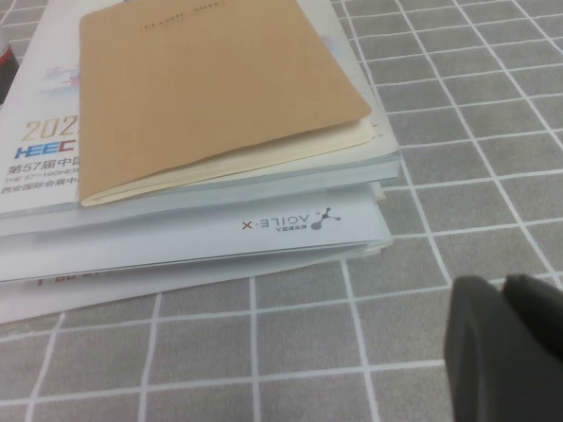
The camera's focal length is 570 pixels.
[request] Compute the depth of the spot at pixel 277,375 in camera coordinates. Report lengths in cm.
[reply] 24.7 cm
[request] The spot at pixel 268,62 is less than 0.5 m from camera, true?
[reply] Yep
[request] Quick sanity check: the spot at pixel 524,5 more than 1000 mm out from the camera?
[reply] Nope
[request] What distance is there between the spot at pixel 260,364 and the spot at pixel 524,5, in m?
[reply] 0.401 m
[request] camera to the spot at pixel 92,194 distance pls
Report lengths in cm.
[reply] 25.3 cm
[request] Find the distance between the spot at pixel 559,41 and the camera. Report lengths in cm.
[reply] 44.1 cm
